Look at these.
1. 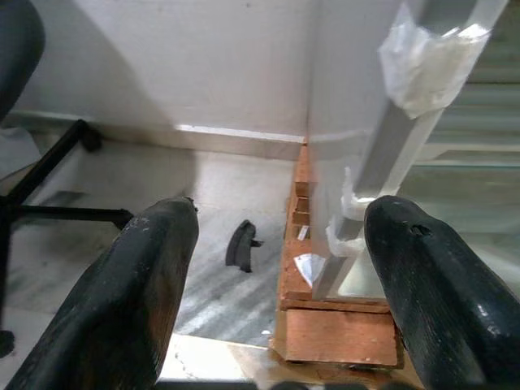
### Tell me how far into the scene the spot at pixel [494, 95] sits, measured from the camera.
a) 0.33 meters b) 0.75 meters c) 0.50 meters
a)

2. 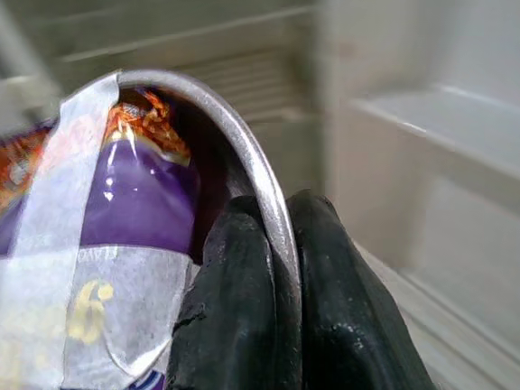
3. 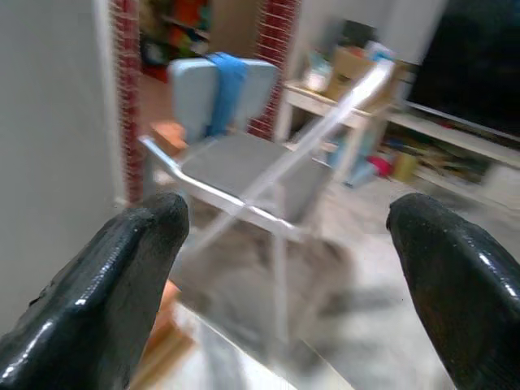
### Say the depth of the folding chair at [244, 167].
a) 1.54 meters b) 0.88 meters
b)

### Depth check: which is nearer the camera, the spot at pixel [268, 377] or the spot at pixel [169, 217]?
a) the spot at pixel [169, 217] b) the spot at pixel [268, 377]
a)

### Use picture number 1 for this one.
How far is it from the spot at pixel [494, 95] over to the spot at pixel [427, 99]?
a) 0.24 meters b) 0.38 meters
a)

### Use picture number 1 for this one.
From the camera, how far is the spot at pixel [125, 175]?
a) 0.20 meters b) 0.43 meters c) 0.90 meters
c)

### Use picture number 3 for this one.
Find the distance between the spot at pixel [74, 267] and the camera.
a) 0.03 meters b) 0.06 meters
b)

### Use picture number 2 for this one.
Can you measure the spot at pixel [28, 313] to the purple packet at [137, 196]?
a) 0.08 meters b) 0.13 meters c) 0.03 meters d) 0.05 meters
d)

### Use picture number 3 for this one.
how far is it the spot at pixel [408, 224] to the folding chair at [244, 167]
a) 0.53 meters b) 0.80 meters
b)

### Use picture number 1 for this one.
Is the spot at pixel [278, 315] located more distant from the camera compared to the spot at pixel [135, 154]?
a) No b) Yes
a)

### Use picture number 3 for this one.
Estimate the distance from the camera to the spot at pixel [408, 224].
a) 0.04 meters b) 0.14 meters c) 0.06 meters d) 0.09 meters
d)

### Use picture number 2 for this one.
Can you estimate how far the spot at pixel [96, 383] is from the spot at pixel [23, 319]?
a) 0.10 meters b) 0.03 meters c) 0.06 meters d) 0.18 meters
b)

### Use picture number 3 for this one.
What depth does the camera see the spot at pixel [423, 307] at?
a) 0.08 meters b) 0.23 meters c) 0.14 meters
a)

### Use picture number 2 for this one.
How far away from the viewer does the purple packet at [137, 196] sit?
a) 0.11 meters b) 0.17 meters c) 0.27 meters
a)

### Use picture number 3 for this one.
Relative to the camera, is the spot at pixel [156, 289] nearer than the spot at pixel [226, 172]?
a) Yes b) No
a)

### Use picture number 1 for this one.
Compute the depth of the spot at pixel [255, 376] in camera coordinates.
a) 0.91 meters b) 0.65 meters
b)

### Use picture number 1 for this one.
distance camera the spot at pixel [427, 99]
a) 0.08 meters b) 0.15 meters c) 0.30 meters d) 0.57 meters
b)

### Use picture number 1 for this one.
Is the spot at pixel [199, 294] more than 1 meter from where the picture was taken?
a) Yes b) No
b)

